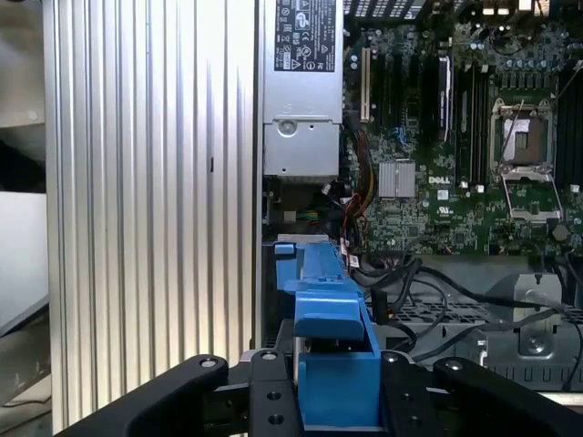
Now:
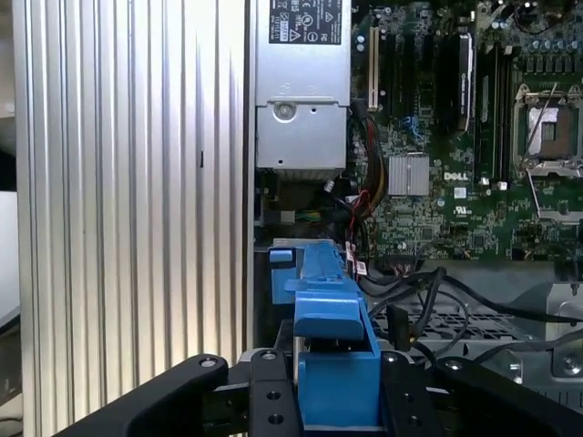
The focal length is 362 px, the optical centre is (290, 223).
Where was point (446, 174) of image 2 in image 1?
[431, 178]
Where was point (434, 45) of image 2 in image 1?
[420, 63]
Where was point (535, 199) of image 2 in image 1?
[508, 201]
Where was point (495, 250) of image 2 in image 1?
[474, 246]
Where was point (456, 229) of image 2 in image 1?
[440, 227]
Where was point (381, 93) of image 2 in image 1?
[372, 106]
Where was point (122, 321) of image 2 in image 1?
[140, 310]
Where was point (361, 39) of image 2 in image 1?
[354, 58]
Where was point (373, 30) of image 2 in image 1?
[365, 51]
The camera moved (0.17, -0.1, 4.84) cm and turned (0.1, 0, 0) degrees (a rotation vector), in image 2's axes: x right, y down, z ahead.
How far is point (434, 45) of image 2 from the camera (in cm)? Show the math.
In image 1: (420, 63)
Lens distortion: small
Corrected for the turn = (420, 63) rotated by (-0.1, 0, 0) degrees = (420, 64)
Shift in y = 64 - 45 = 19 px
Pixels from centre = 64 - 223 = -159 px
Depth = (focal length * move down - pixels from centre * move ahead) / shift = (362 * (-0.1) - (-159) * 4.84) / 19 = (-36.2 - (-769.56)) / 19 = 733.36 / 19 = 38.6 cm
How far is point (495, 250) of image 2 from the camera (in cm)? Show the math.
In image 1: (474, 246)
Lens distortion: small
Corrected for the turn = (474, 246) rotated by (-0.1, 0, 0) degrees = (474, 247)
Shift in x = 474 - 495 = -21 px
Pixels from centre = 474 - 290 = 184 px
Depth = (focal length * move right - pixels from centre * move ahead) / shift = (362 * 0.17 - 184 * 4.84) / (-21) = (61.54 - 890.56) / (-21) = -829.02 / (-21) = 39.5 cm
